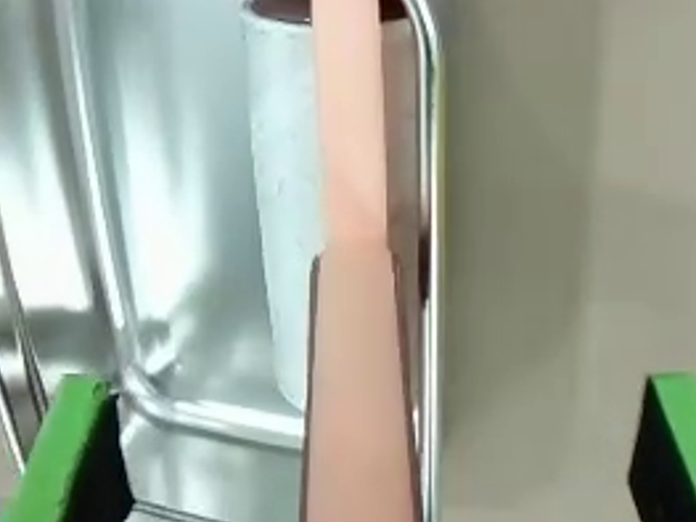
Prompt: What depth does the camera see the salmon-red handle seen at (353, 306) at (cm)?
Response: approximately 15.9 centimetres

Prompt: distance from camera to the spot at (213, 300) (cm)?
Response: approximately 28.7 centimetres

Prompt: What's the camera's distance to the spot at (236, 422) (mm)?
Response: approximately 303 millimetres

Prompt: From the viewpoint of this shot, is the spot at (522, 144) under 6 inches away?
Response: no

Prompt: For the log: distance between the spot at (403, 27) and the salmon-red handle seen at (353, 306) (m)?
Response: approximately 0.055 metres

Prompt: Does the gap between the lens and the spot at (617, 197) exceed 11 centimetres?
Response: yes

